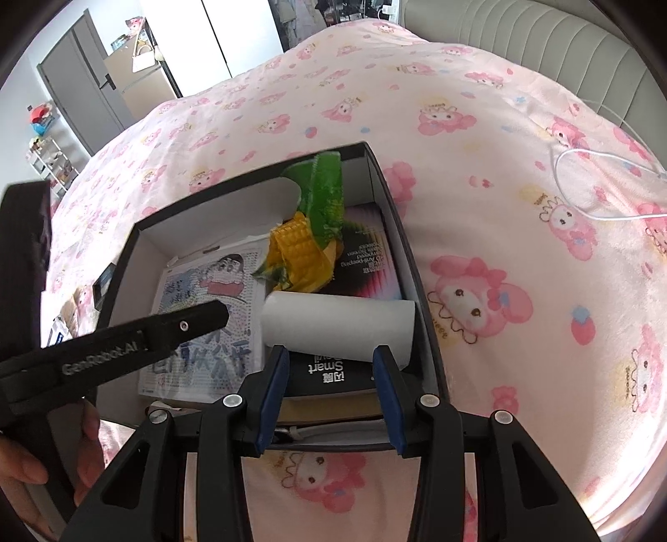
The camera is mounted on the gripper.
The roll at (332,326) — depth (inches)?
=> Maybe 6.5 inches.
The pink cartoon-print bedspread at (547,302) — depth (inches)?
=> Maybe 5.8 inches.
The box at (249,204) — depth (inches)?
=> Maybe 10.2 inches.
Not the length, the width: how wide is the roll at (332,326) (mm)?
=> 42 millimeters, roughly.
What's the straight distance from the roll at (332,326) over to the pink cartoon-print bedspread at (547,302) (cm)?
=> I'd say 17.0 centimeters.
